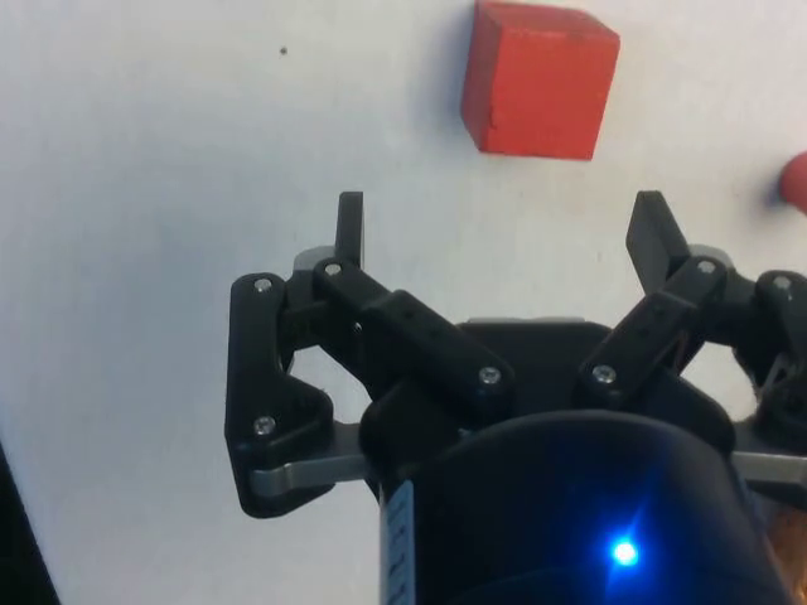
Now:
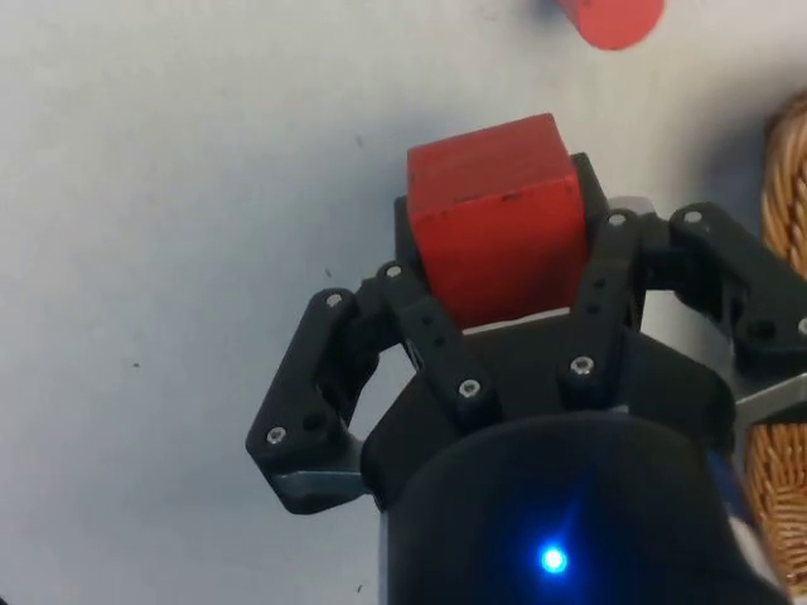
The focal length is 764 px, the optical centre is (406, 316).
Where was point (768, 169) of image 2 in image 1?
out of view
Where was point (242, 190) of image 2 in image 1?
[493, 270]
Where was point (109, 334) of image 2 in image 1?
[316, 357]
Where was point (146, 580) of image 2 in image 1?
[211, 585]
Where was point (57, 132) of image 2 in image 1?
[376, 187]
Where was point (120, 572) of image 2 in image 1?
[190, 573]
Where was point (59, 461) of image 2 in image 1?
[201, 459]
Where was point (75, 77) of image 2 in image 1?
[417, 150]
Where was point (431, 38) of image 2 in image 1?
[691, 198]
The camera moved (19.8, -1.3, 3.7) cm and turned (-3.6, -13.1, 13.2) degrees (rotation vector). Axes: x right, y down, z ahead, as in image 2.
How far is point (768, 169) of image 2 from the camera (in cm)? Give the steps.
Match in image 1: out of view, so can't triangulate
Depth by eye ~ 28.9 cm
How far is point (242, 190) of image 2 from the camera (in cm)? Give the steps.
Match in image 1: (493, 270)
Lens distortion: small
With the camera's turn undone = (493, 270) rotated by (3.6, 13.1, -13.2) degrees = (658, 177)
Parallax in x = 658 - 242 = 416 px
Pixels from centre = 658 - 406 = 252 px
Depth = (focal length * move right - pixels from centre * move ahead) / parallax = (764 * 19.8 - 252 * 3.7) / 416 = (15127.2 - 932.4) / 416 = 14194.8 / 416 = 34.1 cm
